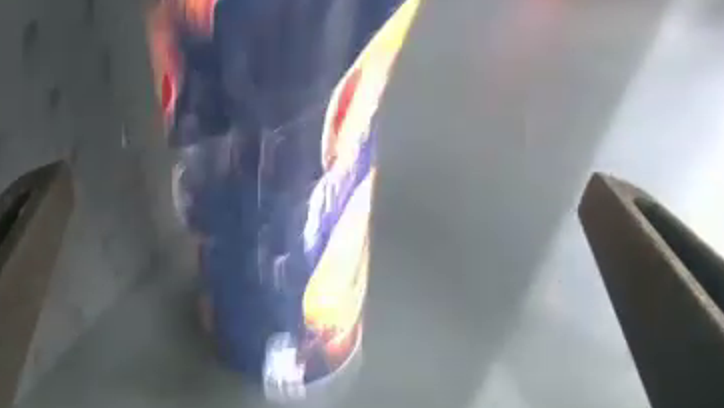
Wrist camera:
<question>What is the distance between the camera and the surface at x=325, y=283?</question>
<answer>About 22.4 cm.</answer>
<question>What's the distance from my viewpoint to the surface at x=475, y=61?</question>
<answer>Maybe 43.5 cm.</answer>
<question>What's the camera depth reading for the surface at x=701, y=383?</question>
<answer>It's 9.7 cm away.</answer>
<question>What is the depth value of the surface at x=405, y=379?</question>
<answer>28.1 cm or so.</answer>
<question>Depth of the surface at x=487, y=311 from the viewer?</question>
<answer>Somewhere near 31.1 cm.</answer>
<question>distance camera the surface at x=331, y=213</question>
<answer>Its depth is about 19.9 cm.</answer>
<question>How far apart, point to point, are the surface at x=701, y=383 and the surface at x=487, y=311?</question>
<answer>I get 21.6 cm.</answer>
